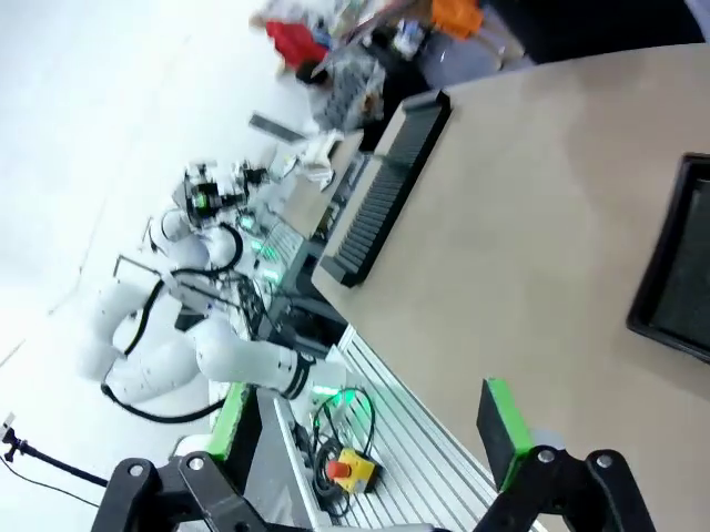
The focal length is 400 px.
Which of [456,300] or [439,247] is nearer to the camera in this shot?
[456,300]

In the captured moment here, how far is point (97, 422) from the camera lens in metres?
2.744

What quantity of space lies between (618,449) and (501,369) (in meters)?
0.184

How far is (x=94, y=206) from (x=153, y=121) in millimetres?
1337

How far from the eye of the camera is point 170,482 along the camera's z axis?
0.094 m

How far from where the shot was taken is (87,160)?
13.517 feet

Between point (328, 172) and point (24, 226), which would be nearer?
point (328, 172)

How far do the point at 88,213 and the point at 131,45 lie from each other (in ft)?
7.374

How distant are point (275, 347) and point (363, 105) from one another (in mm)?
1995

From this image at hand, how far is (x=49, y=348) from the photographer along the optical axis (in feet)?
10.241

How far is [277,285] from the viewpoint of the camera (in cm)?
206.6

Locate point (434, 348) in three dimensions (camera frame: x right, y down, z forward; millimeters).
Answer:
(114, 108, 567)

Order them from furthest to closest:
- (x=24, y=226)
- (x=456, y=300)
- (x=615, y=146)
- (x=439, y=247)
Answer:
(x=24, y=226)
(x=439, y=247)
(x=456, y=300)
(x=615, y=146)

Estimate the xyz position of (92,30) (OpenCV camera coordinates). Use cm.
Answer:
(-340.2, -315.2, 361.4)

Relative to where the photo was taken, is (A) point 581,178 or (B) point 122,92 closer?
(A) point 581,178

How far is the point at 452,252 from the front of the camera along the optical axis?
0.627m

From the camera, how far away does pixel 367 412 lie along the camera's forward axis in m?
0.912

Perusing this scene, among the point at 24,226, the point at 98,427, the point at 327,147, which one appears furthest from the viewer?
the point at 24,226

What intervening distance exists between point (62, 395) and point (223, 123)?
12.087 feet

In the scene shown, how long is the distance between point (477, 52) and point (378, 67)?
0.936m

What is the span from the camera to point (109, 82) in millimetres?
3949

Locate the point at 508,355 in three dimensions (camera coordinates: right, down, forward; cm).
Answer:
(18.1, 9.6, 44.4)

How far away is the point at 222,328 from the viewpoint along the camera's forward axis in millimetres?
918
